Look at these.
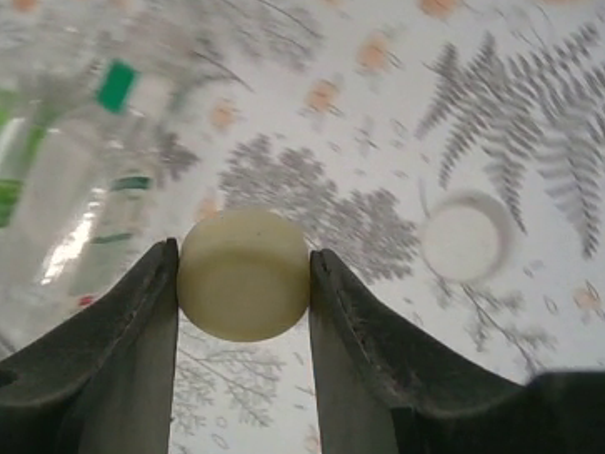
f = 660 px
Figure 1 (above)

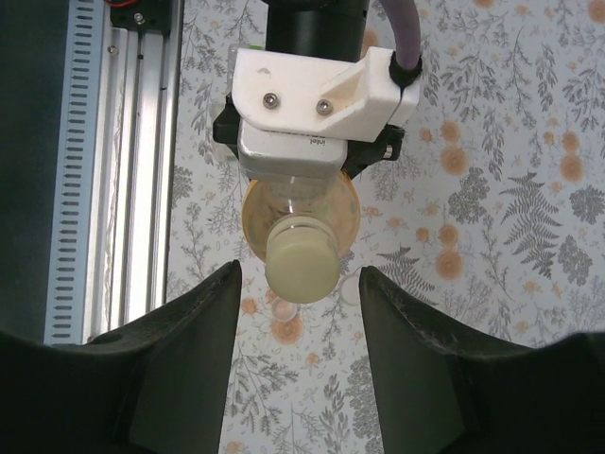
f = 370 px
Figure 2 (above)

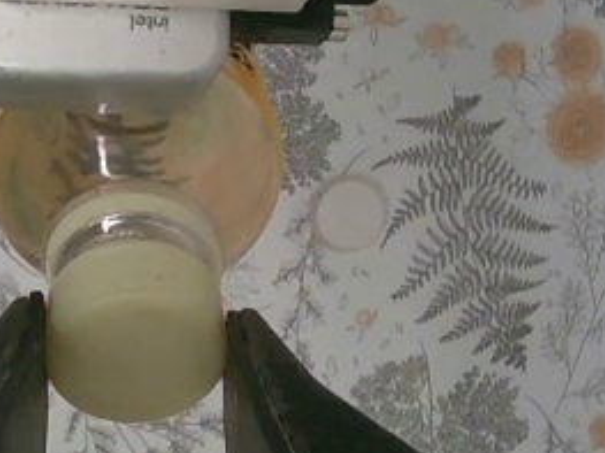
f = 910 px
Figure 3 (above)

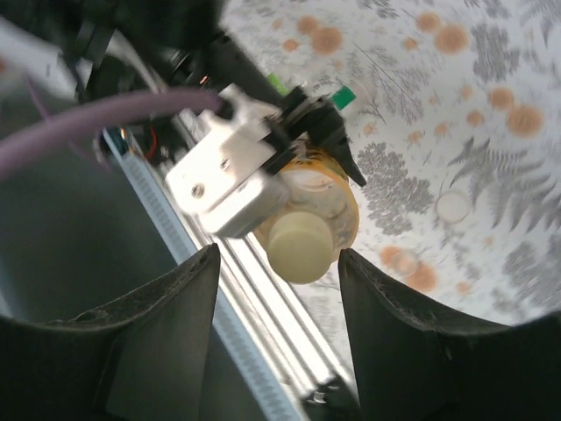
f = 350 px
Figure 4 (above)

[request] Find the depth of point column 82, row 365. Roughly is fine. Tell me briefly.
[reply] Roughly 5 centimeters from the viewpoint.
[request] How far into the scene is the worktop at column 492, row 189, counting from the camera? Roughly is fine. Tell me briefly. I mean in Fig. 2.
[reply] Roughly 53 centimeters from the viewpoint.
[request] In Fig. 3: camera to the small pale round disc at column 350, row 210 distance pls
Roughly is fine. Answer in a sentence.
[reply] I'd say 50 centimeters.
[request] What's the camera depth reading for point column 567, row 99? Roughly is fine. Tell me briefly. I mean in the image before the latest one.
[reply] Close to 53 centimeters.
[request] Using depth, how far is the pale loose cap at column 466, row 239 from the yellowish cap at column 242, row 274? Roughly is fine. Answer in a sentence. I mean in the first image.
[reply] I get 21 centimeters.
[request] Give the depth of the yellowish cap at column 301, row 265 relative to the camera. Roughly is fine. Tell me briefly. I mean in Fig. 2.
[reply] 15 centimeters.
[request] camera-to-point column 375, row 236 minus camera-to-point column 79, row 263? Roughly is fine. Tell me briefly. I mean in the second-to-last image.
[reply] 37 centimeters behind.
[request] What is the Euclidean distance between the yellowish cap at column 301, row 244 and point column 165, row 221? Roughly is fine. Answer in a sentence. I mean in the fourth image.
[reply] The distance is about 45 centimeters.
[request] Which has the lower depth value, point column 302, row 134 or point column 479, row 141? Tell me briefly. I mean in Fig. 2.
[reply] Point column 302, row 134, it seems.
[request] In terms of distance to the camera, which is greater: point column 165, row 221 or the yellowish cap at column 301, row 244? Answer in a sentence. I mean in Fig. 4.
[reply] The farther one is point column 165, row 221.
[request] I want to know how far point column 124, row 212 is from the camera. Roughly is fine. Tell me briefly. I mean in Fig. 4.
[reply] Somewhere near 58 centimeters.
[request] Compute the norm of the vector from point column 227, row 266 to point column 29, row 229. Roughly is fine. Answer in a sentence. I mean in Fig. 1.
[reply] It comes to 27 centimeters.
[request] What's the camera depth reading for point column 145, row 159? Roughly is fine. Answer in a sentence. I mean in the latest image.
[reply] The camera is 58 centimeters from point column 145, row 159.
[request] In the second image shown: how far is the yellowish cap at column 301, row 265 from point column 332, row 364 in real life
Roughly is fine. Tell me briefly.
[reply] About 37 centimeters, straight-line.
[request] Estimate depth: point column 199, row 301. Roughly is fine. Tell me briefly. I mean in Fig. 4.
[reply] Approximately 11 centimeters.
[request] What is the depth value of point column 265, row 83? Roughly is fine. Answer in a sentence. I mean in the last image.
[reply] The camera is 22 centimeters from point column 265, row 83.
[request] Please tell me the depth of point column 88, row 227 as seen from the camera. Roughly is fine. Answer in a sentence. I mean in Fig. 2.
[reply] It's about 44 centimeters away.
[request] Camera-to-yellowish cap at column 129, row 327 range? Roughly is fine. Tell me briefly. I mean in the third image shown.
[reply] About 13 centimeters.
